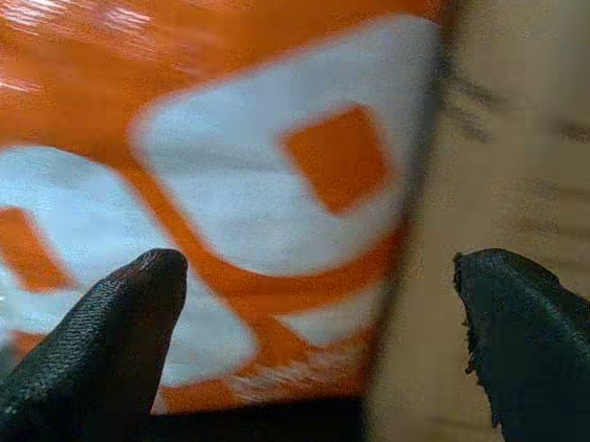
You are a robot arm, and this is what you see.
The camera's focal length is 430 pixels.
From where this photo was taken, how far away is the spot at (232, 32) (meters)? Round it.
0.18m

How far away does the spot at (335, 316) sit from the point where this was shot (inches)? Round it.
11in

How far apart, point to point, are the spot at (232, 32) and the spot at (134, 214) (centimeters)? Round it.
10cm

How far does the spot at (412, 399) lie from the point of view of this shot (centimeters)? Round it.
20cm

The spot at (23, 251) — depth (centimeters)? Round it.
23cm

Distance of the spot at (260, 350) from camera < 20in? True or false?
true

